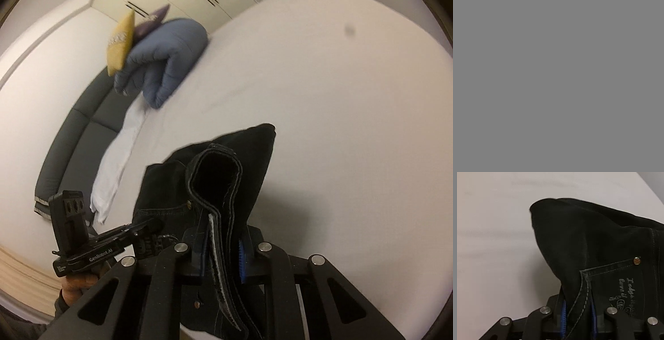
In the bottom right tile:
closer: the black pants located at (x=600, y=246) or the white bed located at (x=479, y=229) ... The black pants.
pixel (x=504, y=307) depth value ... 179 millimetres.
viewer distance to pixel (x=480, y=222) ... 235 millimetres.
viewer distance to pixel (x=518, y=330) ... 70 millimetres.
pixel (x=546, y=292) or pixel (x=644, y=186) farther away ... Pixel (x=644, y=186).
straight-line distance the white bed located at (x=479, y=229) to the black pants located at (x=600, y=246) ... 224 millimetres.
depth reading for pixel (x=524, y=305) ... 186 millimetres.
